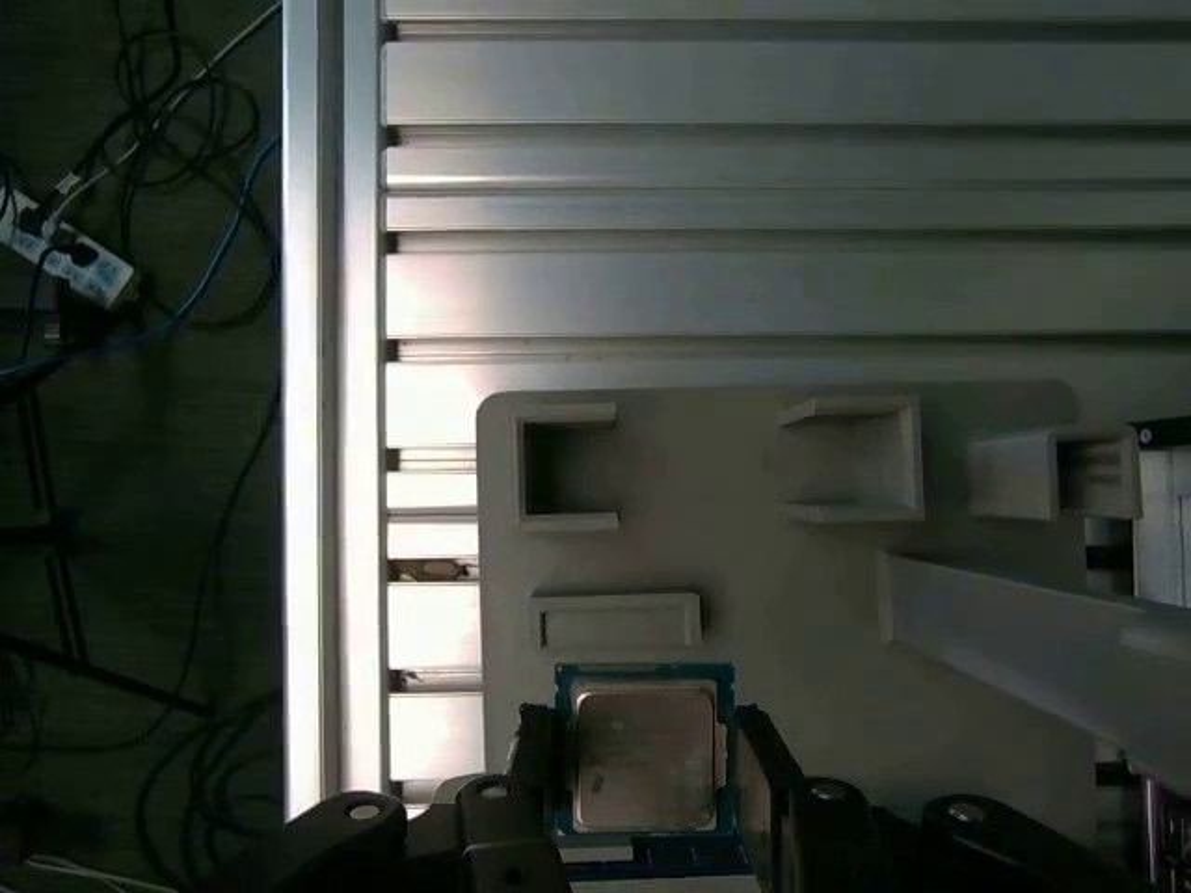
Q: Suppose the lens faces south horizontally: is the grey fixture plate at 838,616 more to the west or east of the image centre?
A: west
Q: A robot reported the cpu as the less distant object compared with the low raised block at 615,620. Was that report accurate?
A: yes
